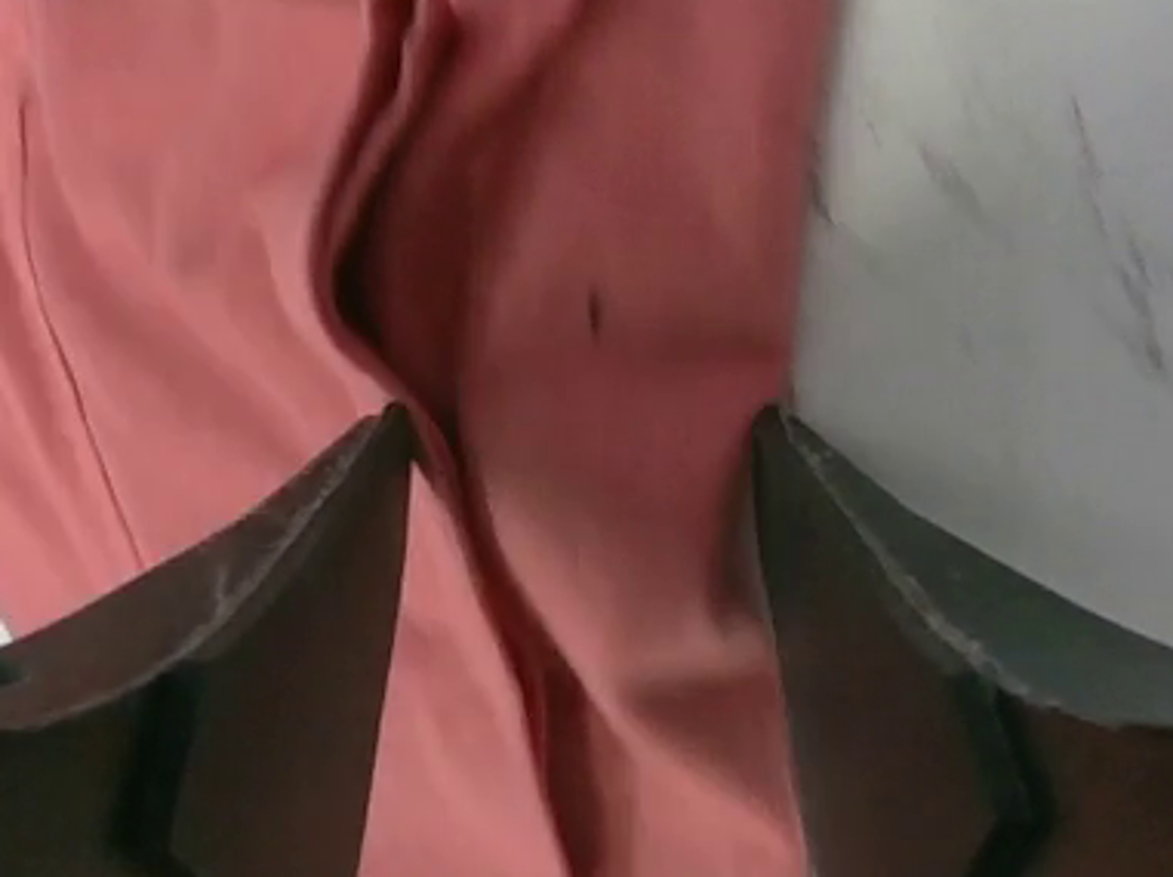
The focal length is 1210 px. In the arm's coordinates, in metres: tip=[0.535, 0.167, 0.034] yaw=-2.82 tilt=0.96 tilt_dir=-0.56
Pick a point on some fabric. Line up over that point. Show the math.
Fabric: at (367, 72)
Going straight down, the gripper lands at: (617, 432)
Gap right in the picture ≈ -0.038 m
Gap up in the picture ≈ 0.045 m
Picture right, in the arm's axes = (cos(yaw), sin(yaw)) = (cos(-2.82), sin(-2.82)) = (-0.949, -0.316)
Picture up, in the arm's axes = (-sin(yaw), cos(yaw)) = (0.316, -0.949)
Move = gap right * picture right + gap up * picture up = -0.038 * (-0.949, -0.316) + 0.045 * (0.316, -0.949) = (0.050, -0.031) m
Goal = tip + move = (0.535, 0.167) + (0.050, -0.031) = (0.585, 0.136) m
Distance to move = sqrt(0.050^2 + (-0.031)^2) = 0.059 m
Lined up to begin with (within 0.02 m)? 0.059 >= 0.02, so no
